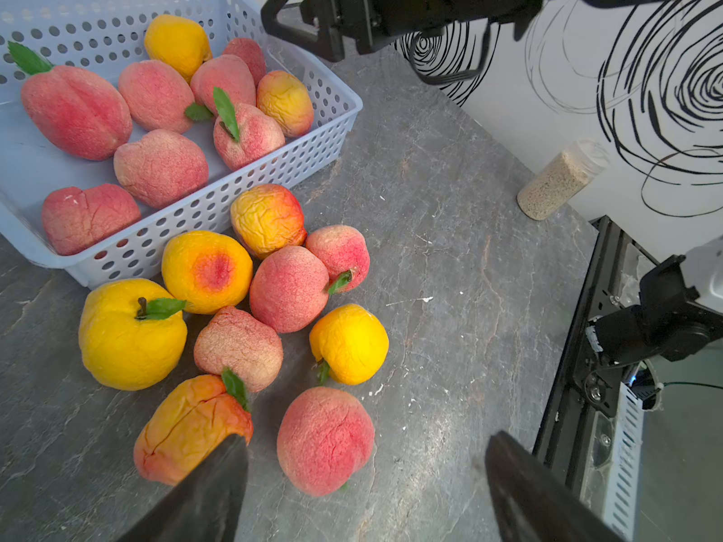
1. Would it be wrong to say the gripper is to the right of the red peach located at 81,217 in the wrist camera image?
No
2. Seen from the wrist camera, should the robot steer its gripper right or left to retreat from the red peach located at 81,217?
Right
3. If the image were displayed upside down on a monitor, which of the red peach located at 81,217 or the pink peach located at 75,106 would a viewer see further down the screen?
The pink peach
